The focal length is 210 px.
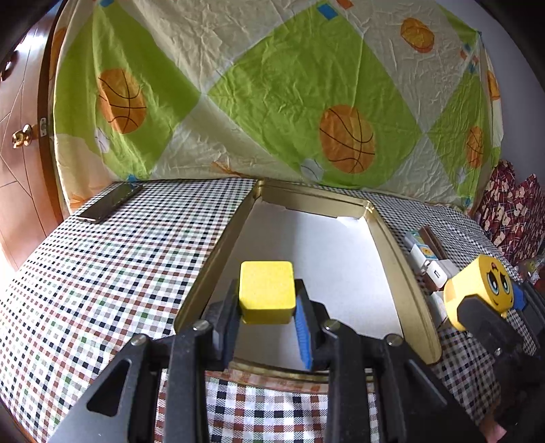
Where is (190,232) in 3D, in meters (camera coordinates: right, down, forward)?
(-0.106, -0.001, 0.281)

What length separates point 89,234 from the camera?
24.4 cm

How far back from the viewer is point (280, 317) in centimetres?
10.1

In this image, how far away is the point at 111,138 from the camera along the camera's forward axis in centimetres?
33.6

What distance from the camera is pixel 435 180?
1.528 ft

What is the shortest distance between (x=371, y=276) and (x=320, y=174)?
30.8cm

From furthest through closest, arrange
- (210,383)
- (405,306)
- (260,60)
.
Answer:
(260,60) → (405,306) → (210,383)

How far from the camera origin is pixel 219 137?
15.82 inches

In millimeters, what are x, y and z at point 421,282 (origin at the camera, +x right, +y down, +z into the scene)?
(222, 70, 230)

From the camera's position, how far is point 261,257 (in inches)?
9.46

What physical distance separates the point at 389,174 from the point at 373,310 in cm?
41.5

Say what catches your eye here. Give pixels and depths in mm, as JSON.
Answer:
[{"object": "yellow rounded-square block", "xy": [266, 291], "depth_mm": 102}, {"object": "checked tabletop", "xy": [102, 258], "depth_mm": 209}, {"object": "shallow gold metal tin", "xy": [391, 245], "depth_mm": 223}]

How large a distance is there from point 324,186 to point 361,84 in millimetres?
270

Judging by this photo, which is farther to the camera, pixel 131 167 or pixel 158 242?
pixel 131 167

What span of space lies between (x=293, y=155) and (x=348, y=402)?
1.486 feet

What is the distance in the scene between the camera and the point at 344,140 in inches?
15.87

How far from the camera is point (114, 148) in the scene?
351mm

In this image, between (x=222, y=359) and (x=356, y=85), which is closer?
(x=222, y=359)
